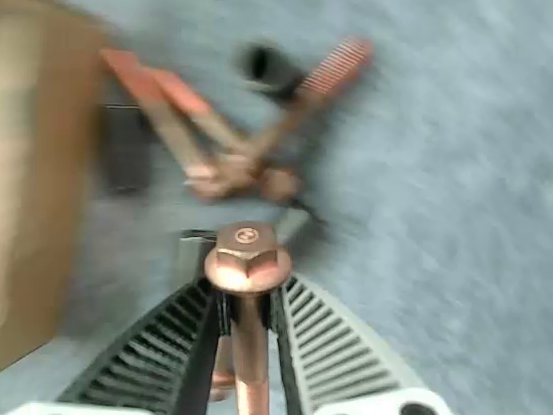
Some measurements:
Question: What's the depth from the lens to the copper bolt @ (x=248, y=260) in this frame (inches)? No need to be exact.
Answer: 4

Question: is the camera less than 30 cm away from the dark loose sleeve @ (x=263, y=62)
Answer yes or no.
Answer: yes

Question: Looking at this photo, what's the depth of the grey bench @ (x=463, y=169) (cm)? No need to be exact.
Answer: 17

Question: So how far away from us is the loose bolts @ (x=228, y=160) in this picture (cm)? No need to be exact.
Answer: 18

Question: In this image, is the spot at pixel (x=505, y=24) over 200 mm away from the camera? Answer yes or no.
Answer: no

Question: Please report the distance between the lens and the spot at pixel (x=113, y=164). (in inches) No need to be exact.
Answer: 7

